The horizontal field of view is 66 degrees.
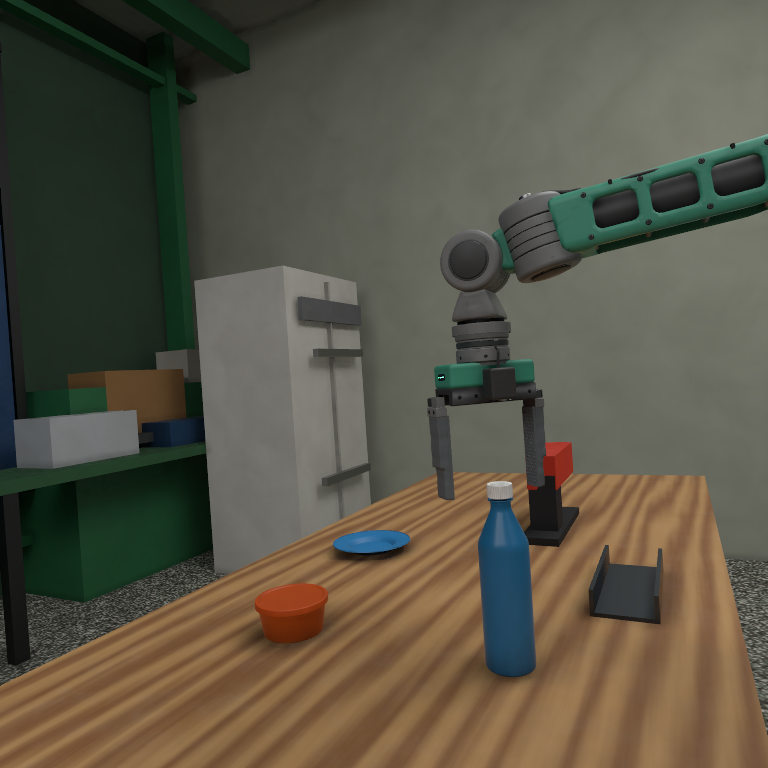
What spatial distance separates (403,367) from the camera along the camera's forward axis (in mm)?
4355

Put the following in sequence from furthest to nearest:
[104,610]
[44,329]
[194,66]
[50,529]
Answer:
[194,66] > [44,329] > [50,529] > [104,610]

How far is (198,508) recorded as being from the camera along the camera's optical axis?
169.47 inches

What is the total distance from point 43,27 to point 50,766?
15.622ft

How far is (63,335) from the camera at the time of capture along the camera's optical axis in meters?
4.13

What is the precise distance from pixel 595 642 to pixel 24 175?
449.0cm

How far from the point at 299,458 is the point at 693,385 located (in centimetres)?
239.2

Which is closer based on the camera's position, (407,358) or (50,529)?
(50,529)

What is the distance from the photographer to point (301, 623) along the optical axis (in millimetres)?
809

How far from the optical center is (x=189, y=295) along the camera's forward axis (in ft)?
16.03

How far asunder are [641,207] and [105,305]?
4527 mm

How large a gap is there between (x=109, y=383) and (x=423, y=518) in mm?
2887

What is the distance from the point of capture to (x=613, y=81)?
3.65 metres

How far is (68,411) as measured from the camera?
3446 mm

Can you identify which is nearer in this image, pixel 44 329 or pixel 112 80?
pixel 44 329

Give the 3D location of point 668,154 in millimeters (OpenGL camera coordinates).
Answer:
(1696, 1368, -3531)

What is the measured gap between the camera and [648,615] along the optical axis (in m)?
0.81

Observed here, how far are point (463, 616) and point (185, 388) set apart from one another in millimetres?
3737

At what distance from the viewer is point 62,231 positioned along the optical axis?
416.5 cm

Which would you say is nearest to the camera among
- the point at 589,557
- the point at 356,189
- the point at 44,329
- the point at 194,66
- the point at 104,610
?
the point at 589,557

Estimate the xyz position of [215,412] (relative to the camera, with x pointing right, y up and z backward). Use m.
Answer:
(-1.081, -0.183, -3.801)

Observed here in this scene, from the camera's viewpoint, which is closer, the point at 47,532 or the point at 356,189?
the point at 47,532

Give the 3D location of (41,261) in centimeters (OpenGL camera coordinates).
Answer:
(-232.1, 83.0, -401.4)
